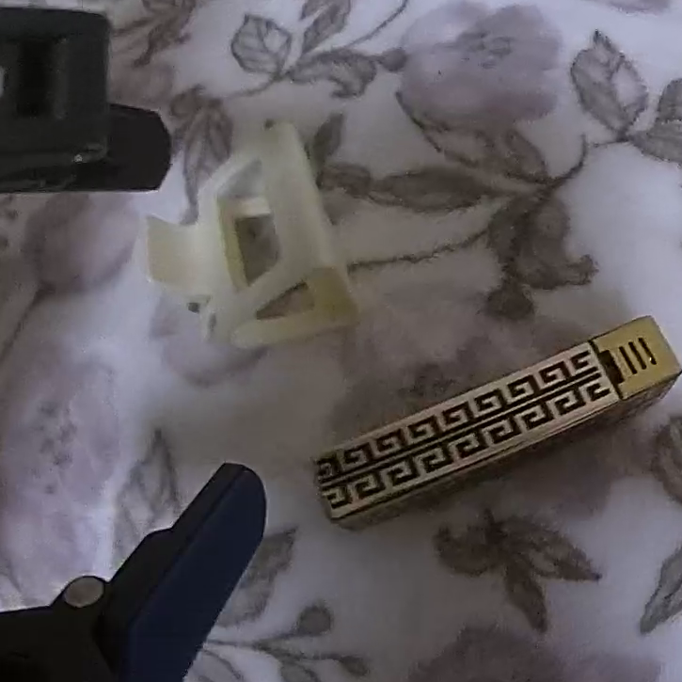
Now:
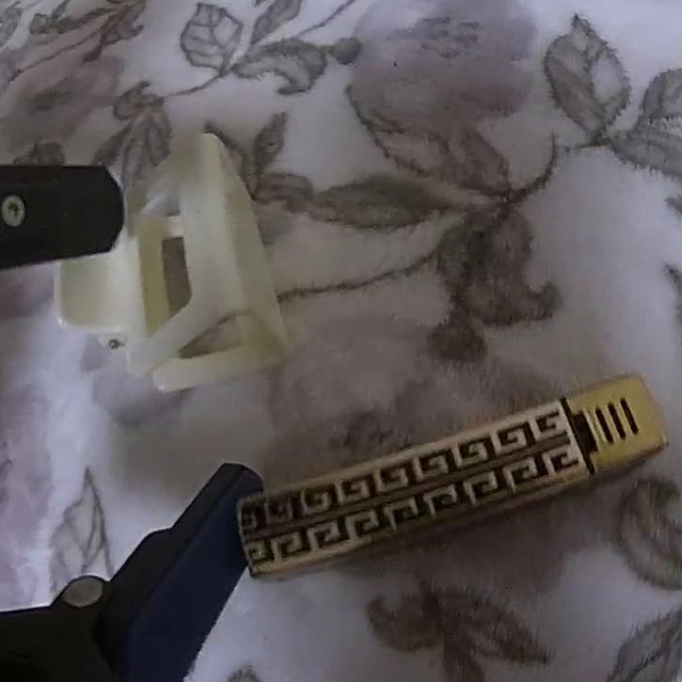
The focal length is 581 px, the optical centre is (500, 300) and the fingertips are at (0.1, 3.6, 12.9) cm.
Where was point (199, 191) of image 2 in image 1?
[279, 164]
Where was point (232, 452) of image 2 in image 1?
[303, 405]
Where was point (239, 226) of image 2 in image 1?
[317, 197]
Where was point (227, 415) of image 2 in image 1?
[301, 371]
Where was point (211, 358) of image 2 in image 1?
[285, 320]
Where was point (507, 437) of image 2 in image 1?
[548, 374]
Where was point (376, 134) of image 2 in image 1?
[427, 132]
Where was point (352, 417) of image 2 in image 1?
[418, 368]
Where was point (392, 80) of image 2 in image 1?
[438, 86]
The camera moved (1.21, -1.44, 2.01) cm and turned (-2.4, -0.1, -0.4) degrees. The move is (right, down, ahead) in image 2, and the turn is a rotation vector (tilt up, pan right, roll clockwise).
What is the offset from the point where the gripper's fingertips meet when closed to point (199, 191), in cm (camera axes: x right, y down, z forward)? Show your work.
In image 1: (279, 164)
Lens distortion: too large to triangulate
Depth by eye ~ 11.1 cm
Right of the camera ~ -6.4 cm
Down from the camera ~ -2.3 cm
From the fingertips = (right, down, depth) - fingertips = (-6.4, -2.3, 11.1) - (0.1, 3.6, 12.9) = (-6.5, -5.9, -1.8) cm
Would closing now pinch that exact spot? no
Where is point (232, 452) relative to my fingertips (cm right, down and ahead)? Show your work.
In image 1: (303, 405)
Lens distortion: too large to triangulate
Depth by eye ~ 11.6 cm
Right of the camera ~ -5.9 cm
Down from the camera ~ 3.4 cm
From the fingertips = (right, down, depth) - fingertips = (-5.9, 3.4, 11.6) - (0.1, 3.6, 12.9) = (-6.0, -0.2, -1.3) cm
Would closing now pinch that exact spot? no
